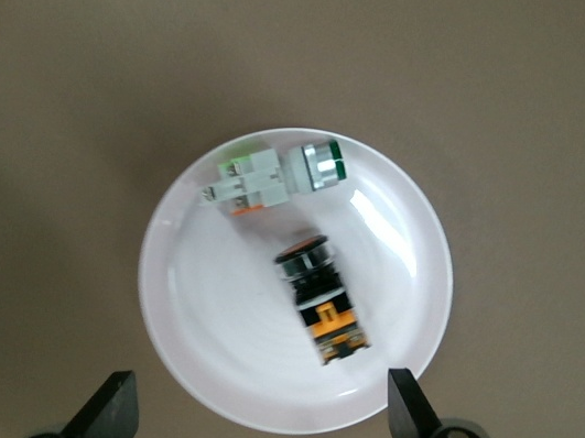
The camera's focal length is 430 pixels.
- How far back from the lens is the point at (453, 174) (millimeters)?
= 259
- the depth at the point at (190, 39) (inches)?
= 10.3
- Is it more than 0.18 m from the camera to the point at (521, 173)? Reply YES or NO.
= YES
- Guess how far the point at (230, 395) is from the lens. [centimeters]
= 27.0
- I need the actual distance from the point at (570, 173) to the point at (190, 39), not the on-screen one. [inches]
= 9.6
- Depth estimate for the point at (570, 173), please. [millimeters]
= 254
